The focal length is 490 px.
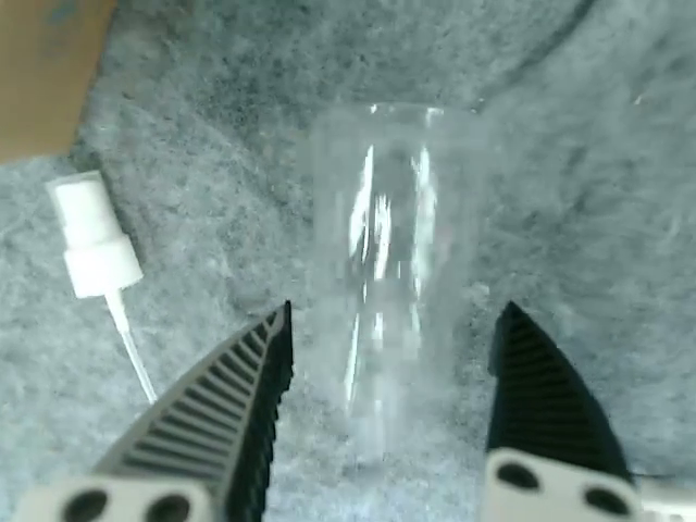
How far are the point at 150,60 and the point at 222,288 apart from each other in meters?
0.086

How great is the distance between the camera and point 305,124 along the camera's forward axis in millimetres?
172

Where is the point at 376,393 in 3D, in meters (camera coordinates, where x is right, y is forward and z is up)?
(0.013, 0.202, -0.053)

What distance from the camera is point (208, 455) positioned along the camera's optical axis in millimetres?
83

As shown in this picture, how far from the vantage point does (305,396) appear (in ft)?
0.676

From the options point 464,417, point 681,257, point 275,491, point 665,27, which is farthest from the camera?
point 275,491

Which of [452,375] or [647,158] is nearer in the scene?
[647,158]

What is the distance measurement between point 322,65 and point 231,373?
0.110m

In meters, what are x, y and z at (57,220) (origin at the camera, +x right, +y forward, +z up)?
(-0.116, 0.198, 0.018)

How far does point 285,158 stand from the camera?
0.176 metres

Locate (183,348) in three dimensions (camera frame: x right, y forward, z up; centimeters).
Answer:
(-6.9, 20.7, -3.6)

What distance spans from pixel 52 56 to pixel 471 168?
0.134 meters

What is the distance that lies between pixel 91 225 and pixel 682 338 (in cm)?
22.1

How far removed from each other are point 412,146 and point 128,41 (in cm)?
10.4

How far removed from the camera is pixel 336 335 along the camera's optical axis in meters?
0.195

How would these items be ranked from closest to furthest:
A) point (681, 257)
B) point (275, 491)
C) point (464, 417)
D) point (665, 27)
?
point (665, 27) < point (681, 257) < point (464, 417) < point (275, 491)

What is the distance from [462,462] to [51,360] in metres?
0.186

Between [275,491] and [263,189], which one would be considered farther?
[275,491]

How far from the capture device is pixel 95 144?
0.603 ft

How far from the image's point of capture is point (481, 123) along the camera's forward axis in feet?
0.542

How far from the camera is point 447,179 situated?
17.2cm

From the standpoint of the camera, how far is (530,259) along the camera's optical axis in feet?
0.584
